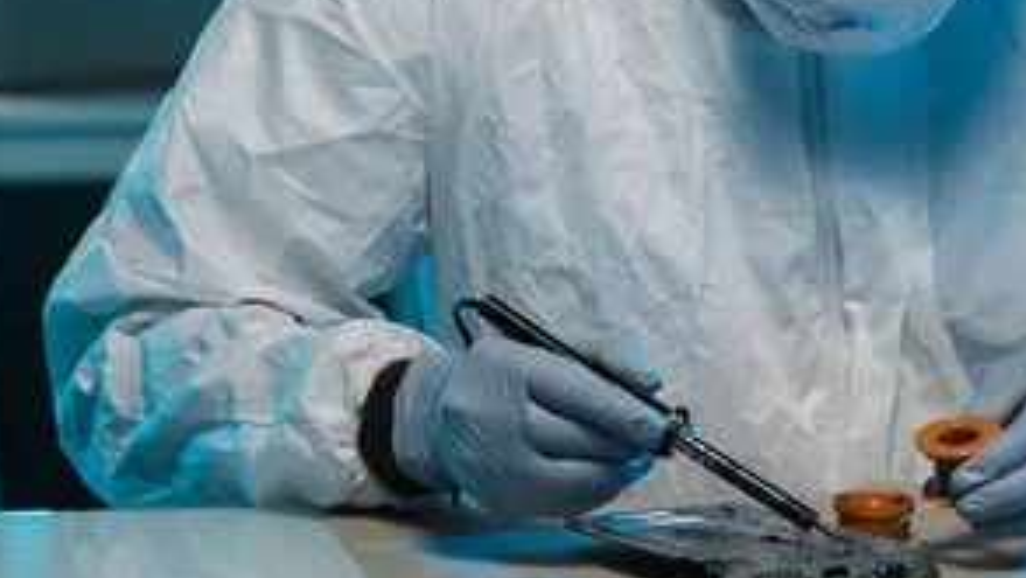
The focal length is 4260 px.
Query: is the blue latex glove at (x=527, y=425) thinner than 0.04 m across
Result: No
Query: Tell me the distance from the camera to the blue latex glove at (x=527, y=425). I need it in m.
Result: 2.11 m
